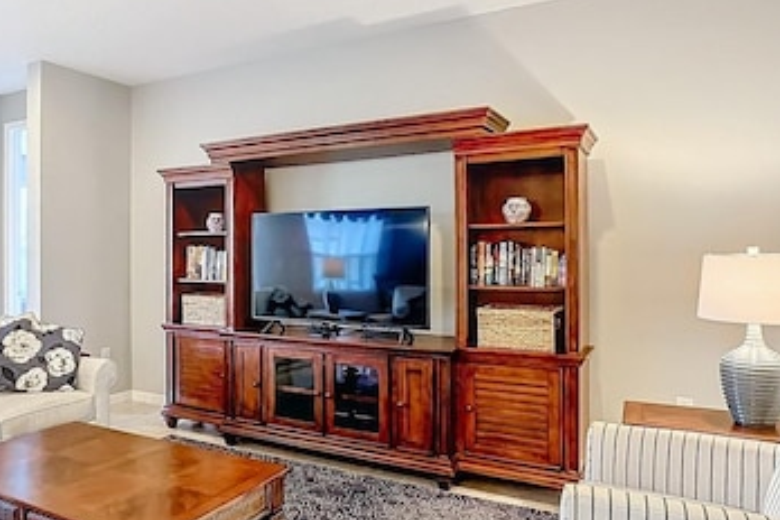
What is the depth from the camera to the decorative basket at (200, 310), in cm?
445.7
